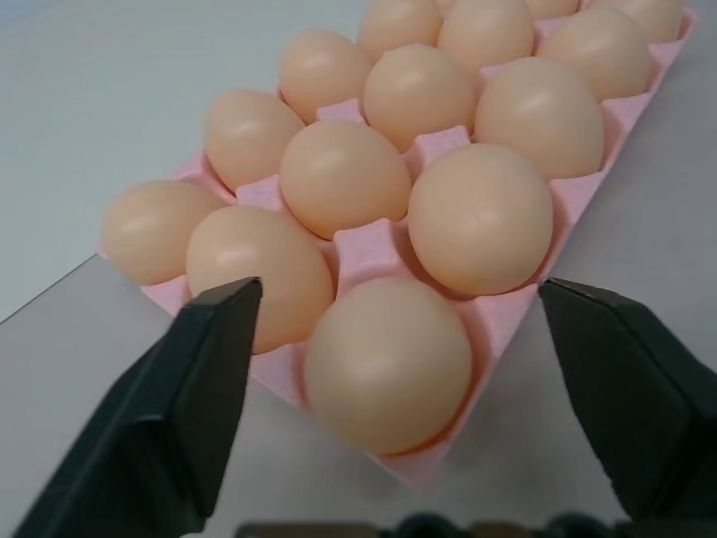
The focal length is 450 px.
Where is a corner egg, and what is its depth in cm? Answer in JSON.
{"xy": [387, 363], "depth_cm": 9.2}
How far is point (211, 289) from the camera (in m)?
0.093
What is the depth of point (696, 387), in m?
0.061
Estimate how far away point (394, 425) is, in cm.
9.3
